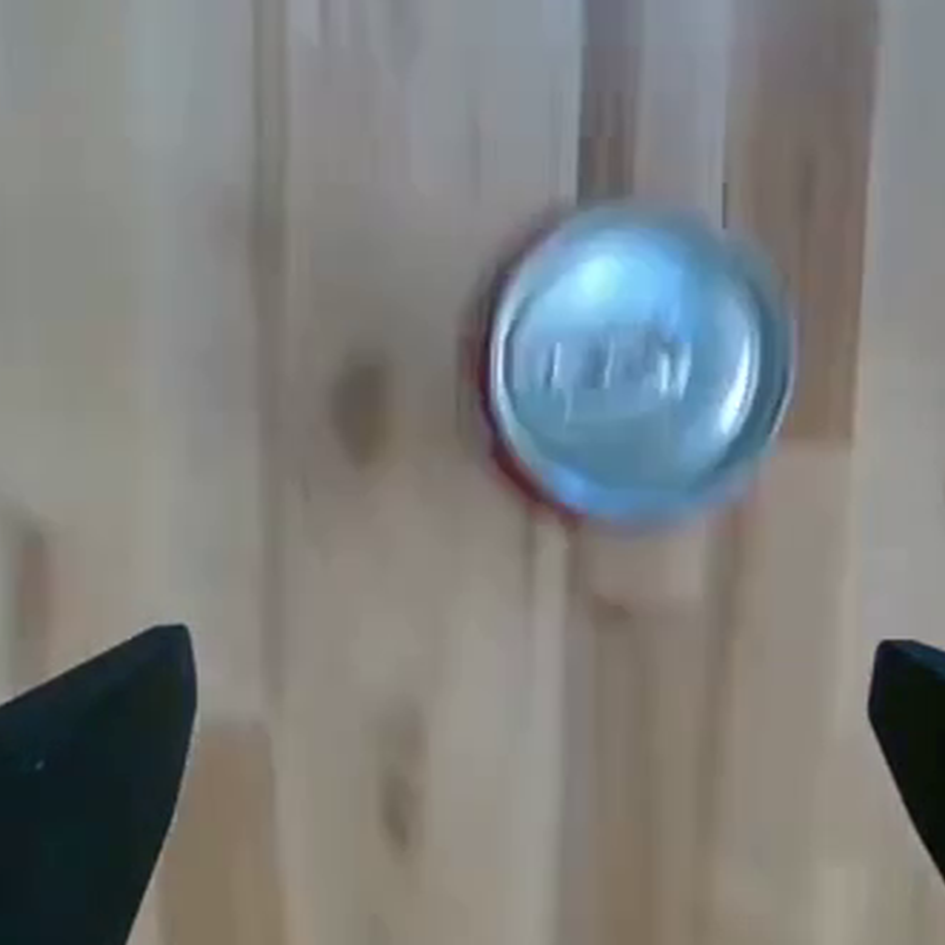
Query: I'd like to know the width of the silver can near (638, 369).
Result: roughly 9.5 cm
